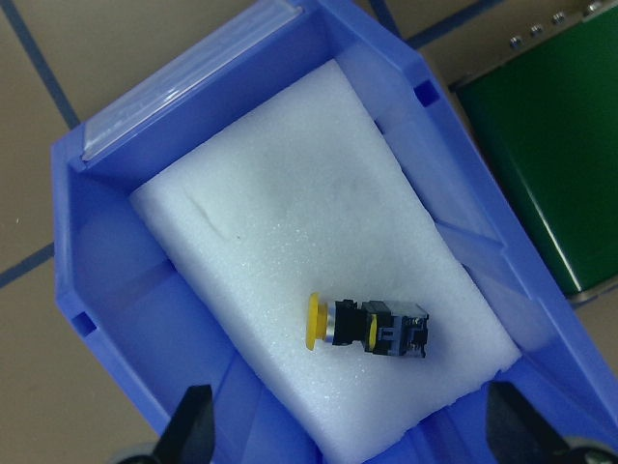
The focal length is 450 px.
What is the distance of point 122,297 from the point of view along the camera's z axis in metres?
0.245

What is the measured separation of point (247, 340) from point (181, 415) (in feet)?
0.662

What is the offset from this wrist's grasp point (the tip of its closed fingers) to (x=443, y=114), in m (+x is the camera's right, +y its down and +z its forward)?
(0.046, -0.110, 0.038)

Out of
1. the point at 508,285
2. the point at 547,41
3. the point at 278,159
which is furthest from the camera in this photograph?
the point at 278,159

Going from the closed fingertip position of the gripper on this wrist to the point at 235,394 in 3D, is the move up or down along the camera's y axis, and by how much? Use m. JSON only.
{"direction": "down", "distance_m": 0.047}

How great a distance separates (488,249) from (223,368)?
18.2 centimetres

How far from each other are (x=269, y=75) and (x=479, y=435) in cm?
27.2

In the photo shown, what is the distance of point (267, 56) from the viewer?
0.274m

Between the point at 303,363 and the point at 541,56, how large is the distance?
0.251 metres

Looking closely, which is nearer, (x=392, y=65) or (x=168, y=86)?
(x=392, y=65)

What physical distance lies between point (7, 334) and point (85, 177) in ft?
0.571

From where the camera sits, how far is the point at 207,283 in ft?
1.052

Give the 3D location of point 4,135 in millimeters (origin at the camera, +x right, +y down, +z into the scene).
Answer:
(-233, -74, 338)

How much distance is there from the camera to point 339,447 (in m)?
0.335

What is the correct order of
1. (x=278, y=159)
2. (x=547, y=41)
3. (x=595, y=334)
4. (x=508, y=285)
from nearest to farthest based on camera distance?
(x=508, y=285) < (x=547, y=41) < (x=278, y=159) < (x=595, y=334)

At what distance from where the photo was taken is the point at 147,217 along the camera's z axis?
31.7 cm

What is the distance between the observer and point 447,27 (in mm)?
326

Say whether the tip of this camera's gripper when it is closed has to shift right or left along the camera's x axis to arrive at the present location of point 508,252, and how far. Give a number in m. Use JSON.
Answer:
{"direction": "right", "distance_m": 0.078}

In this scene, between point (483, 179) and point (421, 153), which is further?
point (421, 153)

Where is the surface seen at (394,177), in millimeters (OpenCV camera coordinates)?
(58, -39, 311)

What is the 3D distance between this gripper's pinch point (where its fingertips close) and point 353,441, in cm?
20.0

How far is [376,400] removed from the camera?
33.0cm

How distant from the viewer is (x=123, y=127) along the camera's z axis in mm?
273

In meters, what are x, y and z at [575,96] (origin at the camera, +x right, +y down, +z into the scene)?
(0.156, -0.081, 0.263)

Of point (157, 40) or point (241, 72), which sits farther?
point (157, 40)

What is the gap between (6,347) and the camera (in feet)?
1.180

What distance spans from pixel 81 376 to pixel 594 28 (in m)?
0.435
